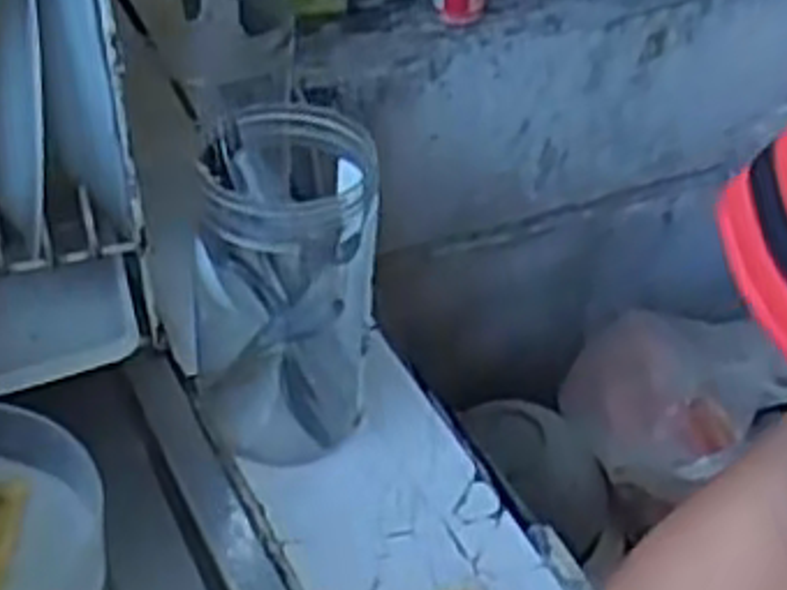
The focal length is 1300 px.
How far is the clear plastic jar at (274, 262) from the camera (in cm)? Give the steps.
Edges: (293, 102), (274, 465)
True span ≈ 18.5 cm
Apparent span = √((293 − 274)² + (465 − 102)²) = 363 px
Distance = focal length × true span ÷ apparent span = 1300 × 18.5 ÷ 363 = 66.3 cm
